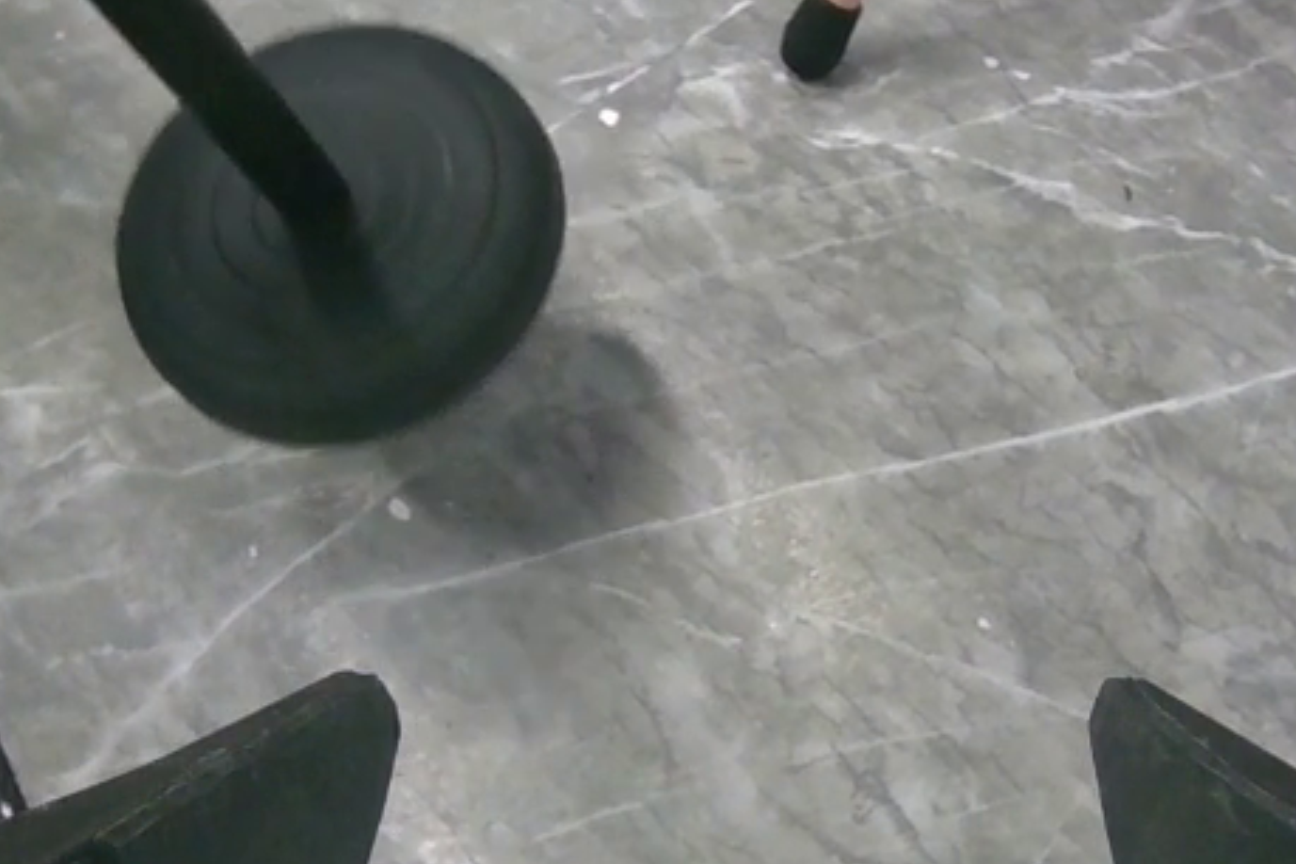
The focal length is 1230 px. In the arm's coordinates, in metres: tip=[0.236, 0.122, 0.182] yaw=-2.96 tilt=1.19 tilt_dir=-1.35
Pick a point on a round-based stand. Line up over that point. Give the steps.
Round-based stand: at (320, 334)
Where the gripper would land: (842, 839)
Error right in the picture ≈ -0.108 m
Error up in the picture ≈ 0.104 m
Picture right, in the arm's axes = (cos(yaw), sin(yaw)) = (cos(-2.96), sin(-2.96)) = (-0.984, -0.181)
Picture up, in the arm's axes = (-sin(yaw), cos(yaw)) = (0.181, -0.984)
Move = error right · picture right + error up · picture up = -0.108 · (-0.984, -0.181) + 0.104 · (0.181, -0.984) = (0.125, -0.083) m
New position = tip + move = (0.236, 0.122) + (0.125, -0.083) = (0.361, 0.039) m
Distance to move = √(0.125² + (-0.083)²) = 0.150 m
Lined up to begin with (within 0.02 m)? 0.150 ≥ 0.02, so no
